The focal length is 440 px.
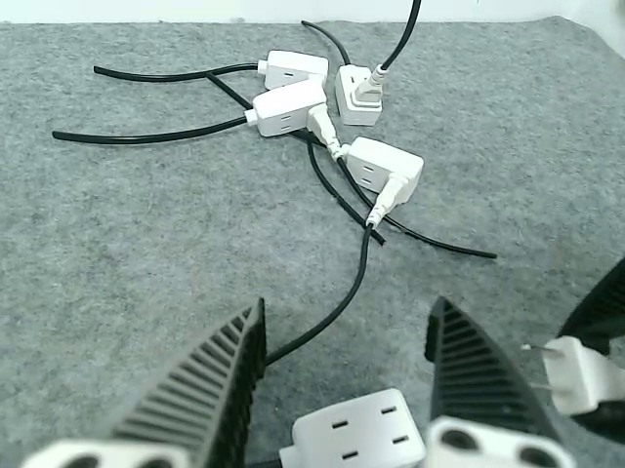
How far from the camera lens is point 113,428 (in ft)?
0.259

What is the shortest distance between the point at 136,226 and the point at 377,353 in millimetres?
150

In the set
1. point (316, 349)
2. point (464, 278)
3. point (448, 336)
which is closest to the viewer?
point (448, 336)

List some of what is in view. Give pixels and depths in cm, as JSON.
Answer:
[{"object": "socket", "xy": [354, 437], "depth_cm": 17.7}]

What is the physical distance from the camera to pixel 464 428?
78 mm

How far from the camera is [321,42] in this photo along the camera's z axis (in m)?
0.447

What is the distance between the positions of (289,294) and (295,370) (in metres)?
0.043

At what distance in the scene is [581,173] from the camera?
0.379 m

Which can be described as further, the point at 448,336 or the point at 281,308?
the point at 281,308

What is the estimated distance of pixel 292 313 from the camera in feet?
0.760

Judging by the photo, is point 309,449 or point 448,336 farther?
point 309,449

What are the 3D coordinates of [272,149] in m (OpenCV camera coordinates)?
(-0.027, -0.062, 0.320)

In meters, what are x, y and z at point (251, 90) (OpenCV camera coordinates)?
(-0.049, -0.121, 0.366)

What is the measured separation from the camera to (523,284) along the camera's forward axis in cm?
27.9

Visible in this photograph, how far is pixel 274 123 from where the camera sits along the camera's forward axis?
31.8 centimetres

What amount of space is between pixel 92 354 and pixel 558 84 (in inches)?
20.56

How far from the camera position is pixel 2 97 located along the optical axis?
0.302 m

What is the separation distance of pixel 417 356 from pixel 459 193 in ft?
0.478
